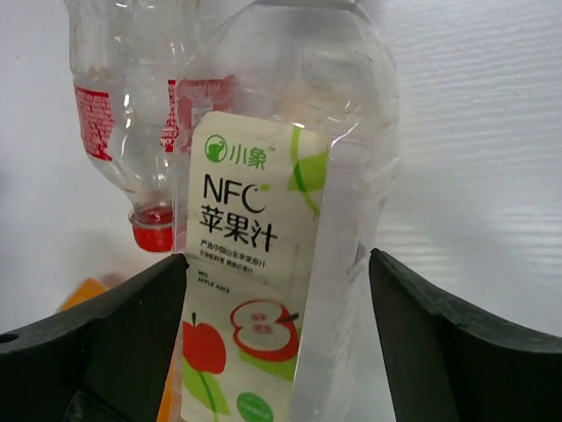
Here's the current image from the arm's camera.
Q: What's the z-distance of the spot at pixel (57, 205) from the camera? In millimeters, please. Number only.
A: 264
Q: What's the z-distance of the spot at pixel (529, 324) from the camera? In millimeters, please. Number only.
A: 206
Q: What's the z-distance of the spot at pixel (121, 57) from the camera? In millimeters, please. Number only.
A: 163
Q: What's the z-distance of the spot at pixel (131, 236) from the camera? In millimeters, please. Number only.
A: 255
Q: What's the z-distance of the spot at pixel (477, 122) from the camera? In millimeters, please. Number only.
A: 185
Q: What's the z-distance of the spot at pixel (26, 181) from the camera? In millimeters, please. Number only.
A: 265
